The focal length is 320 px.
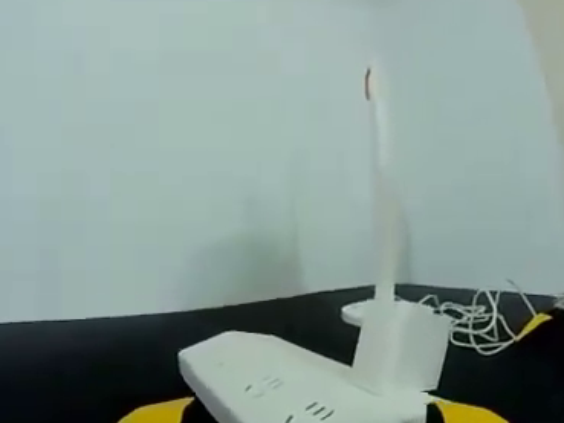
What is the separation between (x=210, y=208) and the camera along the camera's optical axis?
0.640 m

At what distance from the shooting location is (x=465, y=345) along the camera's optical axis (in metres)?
0.298

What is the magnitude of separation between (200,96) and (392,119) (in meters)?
0.592

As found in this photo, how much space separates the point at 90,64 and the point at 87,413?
0.602m

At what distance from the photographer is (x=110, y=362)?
0.287 meters

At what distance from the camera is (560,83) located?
1.662 ft

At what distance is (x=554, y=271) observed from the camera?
0.523 m

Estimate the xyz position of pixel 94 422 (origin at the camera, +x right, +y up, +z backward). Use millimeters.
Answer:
(-139, -140, -163)

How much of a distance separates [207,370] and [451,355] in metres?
0.246

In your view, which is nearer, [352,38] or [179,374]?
[179,374]

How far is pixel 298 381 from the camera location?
179mm

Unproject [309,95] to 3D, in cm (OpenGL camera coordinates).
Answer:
(6.6, 30.6, -80.9)

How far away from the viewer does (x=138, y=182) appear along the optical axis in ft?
1.844

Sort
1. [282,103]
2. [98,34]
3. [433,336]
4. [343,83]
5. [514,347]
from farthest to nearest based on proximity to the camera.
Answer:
[343,83], [282,103], [98,34], [514,347], [433,336]

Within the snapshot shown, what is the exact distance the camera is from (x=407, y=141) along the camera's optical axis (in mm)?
892

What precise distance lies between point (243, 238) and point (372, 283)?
419 mm

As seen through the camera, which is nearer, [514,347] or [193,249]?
[514,347]

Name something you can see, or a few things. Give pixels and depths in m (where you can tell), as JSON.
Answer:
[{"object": "black table", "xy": [2, 384]}, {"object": "white power strip", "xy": [298, 422], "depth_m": 0.136}]
